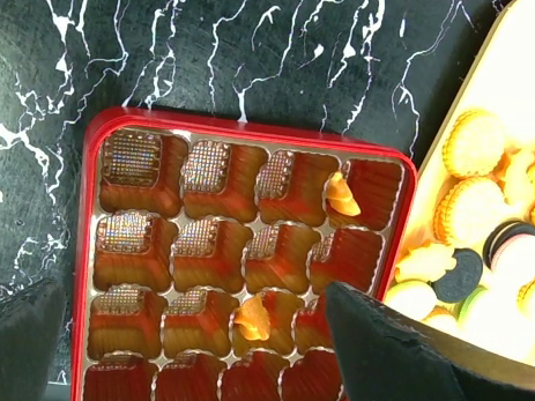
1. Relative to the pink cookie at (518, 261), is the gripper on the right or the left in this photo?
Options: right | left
left
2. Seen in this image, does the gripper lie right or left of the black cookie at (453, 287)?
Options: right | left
left
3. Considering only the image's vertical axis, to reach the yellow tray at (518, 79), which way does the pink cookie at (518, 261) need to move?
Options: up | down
up
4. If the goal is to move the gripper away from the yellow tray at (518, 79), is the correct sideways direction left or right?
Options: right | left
left
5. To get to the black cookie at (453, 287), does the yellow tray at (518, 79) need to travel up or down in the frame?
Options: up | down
down
